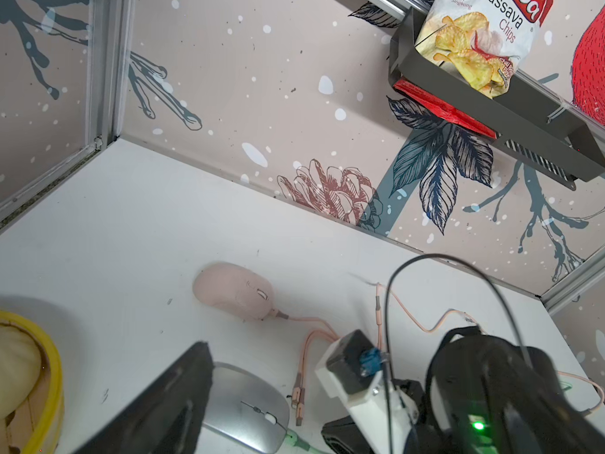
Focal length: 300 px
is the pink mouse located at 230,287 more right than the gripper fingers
No

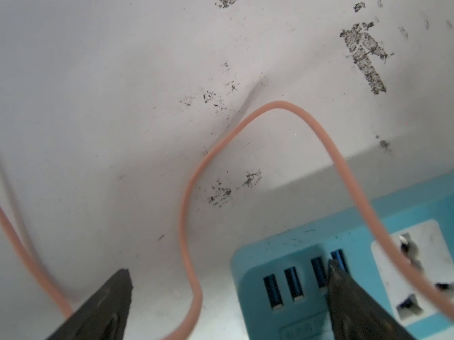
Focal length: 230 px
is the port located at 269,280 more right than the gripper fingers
Yes

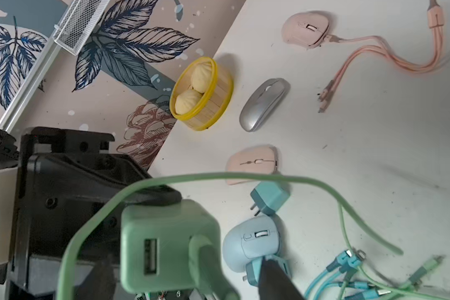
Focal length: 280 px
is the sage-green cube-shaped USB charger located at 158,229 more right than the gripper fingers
No

